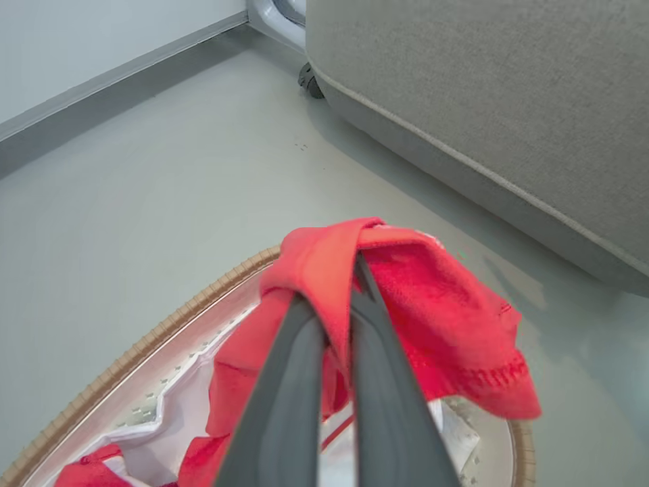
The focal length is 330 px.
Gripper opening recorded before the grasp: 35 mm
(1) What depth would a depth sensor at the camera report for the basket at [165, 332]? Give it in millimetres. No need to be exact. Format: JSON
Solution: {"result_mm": 255}
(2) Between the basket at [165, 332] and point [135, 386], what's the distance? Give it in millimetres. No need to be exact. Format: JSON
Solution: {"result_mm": 50}
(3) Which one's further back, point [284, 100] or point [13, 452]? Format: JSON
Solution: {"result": "point [284, 100]"}
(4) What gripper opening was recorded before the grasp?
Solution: 35 mm
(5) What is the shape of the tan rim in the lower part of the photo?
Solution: Curved and rounded
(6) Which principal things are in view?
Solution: Gripper, red cloth, lined basket, grey upholstered furniture, floor
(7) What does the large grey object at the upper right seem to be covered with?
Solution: It seems to be covered with woven fabric.
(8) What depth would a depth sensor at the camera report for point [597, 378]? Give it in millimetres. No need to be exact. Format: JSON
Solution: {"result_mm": 387}
